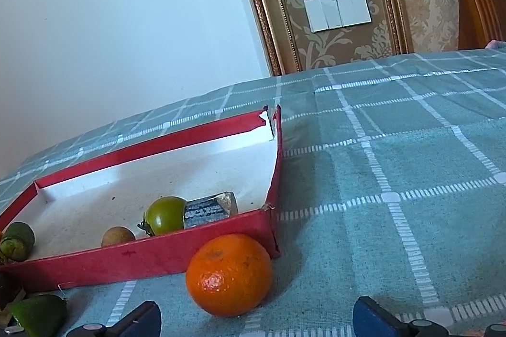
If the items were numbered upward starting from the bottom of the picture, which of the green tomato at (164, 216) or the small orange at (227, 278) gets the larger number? the green tomato
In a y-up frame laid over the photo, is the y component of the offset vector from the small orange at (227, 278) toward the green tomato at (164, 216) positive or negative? positive
